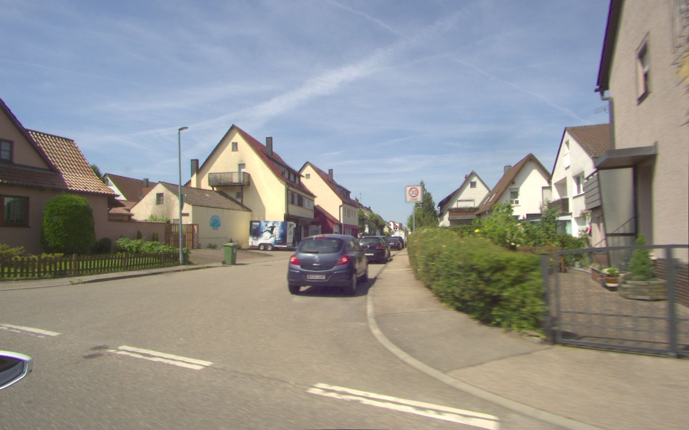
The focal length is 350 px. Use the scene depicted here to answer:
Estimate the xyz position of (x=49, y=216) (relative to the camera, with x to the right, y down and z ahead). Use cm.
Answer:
(-1326, -22, 1579)

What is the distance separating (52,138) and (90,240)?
26.0ft

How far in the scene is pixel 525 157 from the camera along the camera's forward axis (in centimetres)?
3614

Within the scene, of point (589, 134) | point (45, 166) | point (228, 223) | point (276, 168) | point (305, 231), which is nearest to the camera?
point (45, 166)

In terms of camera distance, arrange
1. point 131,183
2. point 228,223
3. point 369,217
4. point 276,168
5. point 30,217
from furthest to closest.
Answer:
point 369,217 > point 131,183 > point 276,168 > point 228,223 > point 30,217

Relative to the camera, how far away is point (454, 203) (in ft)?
151

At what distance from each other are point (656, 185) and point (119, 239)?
21.2 metres

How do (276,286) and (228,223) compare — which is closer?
(276,286)

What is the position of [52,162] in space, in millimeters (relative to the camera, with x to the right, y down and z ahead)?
(-15050, -2917, 18153)

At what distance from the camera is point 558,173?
26.8m

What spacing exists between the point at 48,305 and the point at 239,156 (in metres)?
29.7

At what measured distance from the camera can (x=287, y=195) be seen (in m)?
35.5

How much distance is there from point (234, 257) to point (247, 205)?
17667 millimetres

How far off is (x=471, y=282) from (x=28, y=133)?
852 inches

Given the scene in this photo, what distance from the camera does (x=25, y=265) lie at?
13014 mm

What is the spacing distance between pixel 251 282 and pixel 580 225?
856 inches

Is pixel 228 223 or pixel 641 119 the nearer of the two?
pixel 641 119

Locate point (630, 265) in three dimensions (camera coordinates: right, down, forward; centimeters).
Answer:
(688, 102, 848)

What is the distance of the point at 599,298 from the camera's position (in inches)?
293

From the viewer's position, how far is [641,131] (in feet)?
28.2

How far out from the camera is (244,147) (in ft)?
117

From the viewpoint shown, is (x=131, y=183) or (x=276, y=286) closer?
(x=276, y=286)

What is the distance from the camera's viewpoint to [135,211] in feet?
97.1
